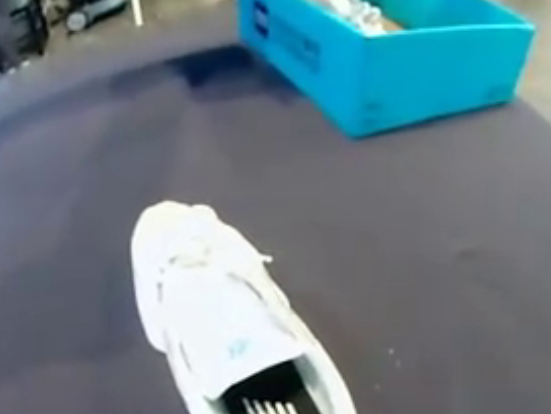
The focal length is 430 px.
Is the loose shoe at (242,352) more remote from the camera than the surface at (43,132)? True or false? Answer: false
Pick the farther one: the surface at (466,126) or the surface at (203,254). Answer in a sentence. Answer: As for the surface at (466,126) and the surface at (203,254), the farther away is the surface at (466,126).
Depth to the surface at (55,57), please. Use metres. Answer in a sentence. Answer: Looking through the camera, the surface at (55,57) is about 0.783 m away.
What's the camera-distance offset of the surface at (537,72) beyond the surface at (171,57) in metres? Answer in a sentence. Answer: The depth offset of the surface at (537,72) relative to the surface at (171,57) is 1.740 m.
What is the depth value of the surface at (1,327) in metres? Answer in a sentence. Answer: The camera sees the surface at (1,327) at a depth of 0.353 m.
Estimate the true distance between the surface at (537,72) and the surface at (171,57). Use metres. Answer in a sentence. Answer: A string stretched from the surface at (537,72) to the surface at (171,57) would measure 2.693 m.
